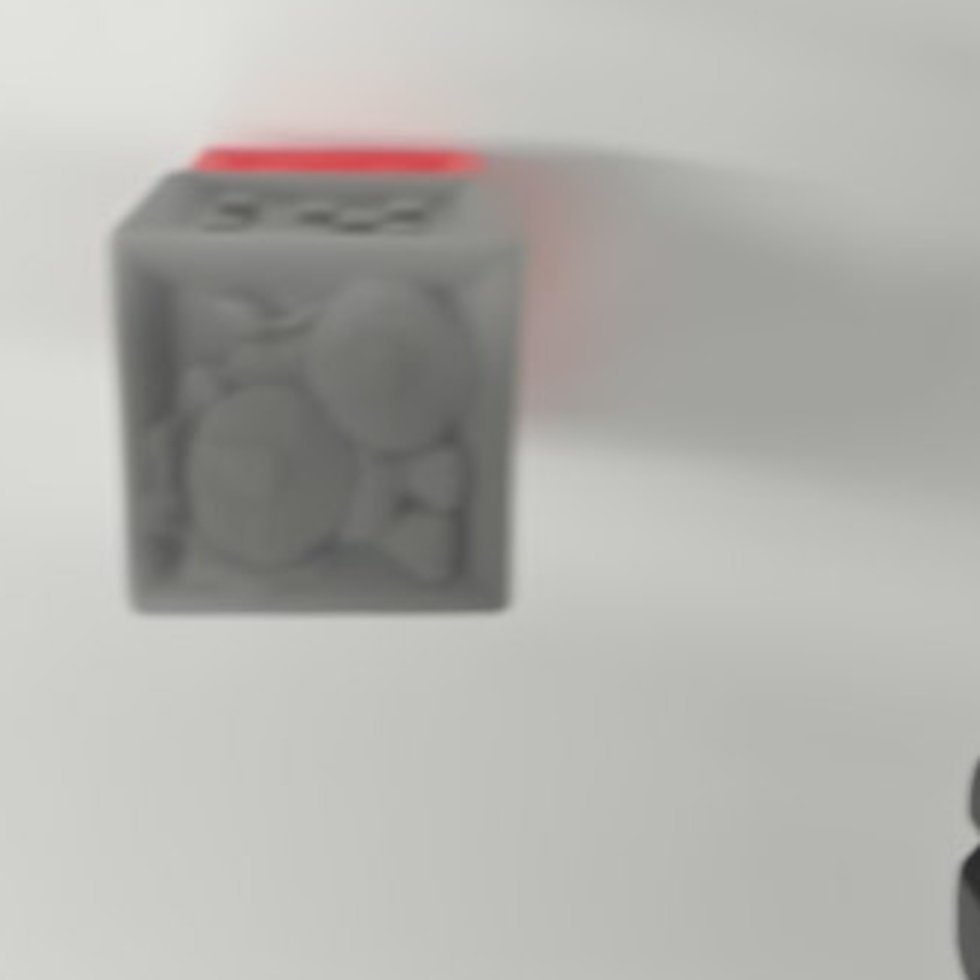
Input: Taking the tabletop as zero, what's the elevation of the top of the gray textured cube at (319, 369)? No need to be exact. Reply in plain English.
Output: Its top is 111 mm up.
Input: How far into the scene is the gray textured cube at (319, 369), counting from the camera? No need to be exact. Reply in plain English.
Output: Depth: 202 mm.
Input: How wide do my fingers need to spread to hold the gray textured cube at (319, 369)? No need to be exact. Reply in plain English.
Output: I'd estimate 53 mm.
